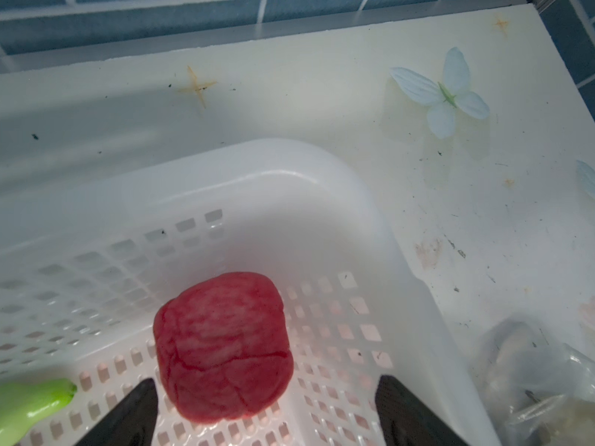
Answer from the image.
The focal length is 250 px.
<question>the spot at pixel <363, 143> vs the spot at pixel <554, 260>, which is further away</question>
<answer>spot at pixel <554, 260></answer>
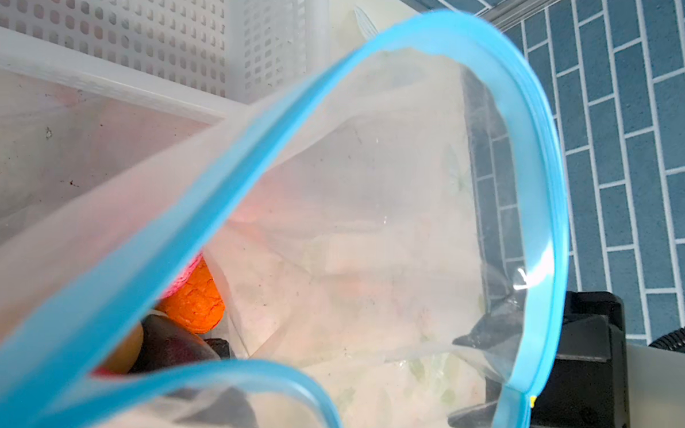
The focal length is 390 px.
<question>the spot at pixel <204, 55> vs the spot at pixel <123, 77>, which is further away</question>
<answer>spot at pixel <204, 55></answer>
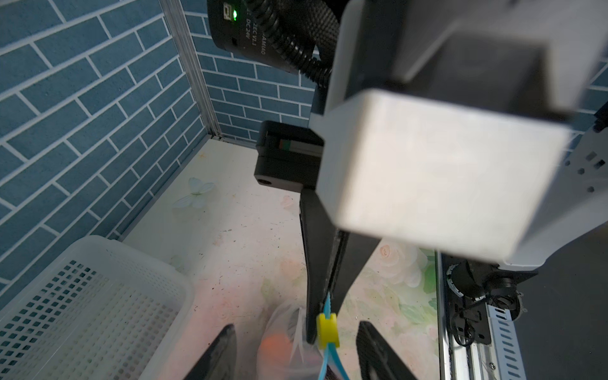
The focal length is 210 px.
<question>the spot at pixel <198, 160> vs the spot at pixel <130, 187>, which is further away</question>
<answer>spot at pixel <198, 160></answer>
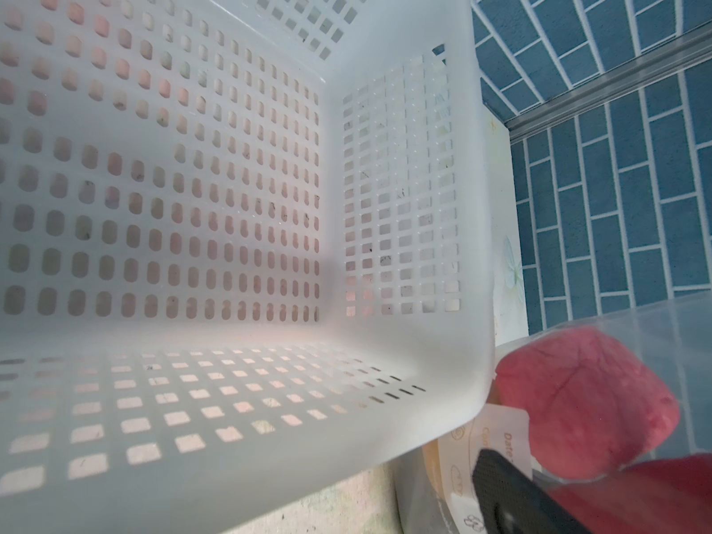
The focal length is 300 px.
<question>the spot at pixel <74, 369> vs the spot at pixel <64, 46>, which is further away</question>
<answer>spot at pixel <64, 46></answer>
